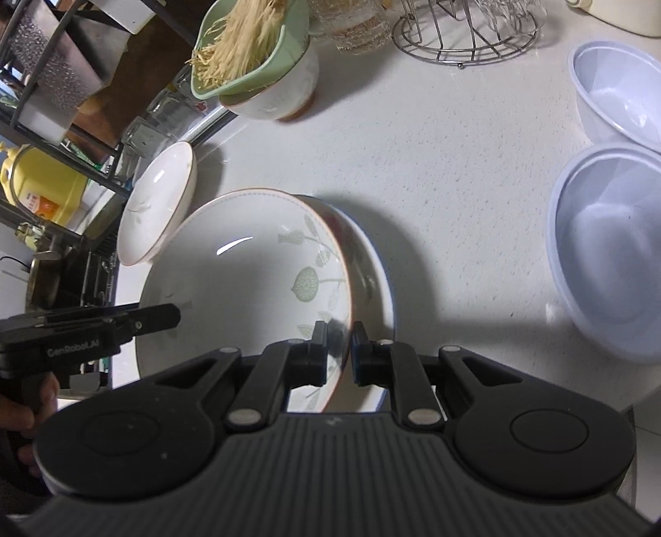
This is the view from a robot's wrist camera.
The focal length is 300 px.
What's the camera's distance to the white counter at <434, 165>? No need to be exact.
0.21 metres
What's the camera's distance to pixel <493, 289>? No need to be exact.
0.16 metres
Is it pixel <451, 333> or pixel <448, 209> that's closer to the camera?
Pixel <451, 333>
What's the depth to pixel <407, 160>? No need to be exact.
0.22 metres
